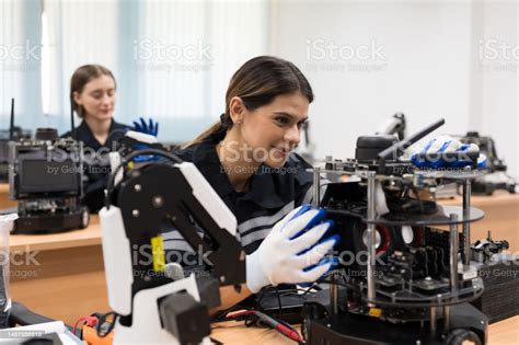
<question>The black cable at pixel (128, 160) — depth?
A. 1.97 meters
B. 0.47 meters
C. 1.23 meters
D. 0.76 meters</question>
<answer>C. 1.23 meters</answer>
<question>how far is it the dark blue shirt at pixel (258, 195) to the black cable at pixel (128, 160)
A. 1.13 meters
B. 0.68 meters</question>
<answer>B. 0.68 meters</answer>
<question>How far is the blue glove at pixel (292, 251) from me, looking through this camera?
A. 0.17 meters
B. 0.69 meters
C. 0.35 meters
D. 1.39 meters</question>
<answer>D. 1.39 meters</answer>
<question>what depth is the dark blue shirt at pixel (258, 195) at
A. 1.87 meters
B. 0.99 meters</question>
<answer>A. 1.87 meters</answer>
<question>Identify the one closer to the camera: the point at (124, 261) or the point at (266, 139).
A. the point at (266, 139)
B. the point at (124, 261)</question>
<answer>B. the point at (124, 261)</answer>
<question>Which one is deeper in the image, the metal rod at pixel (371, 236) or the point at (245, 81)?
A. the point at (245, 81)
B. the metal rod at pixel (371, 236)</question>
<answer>A. the point at (245, 81)</answer>
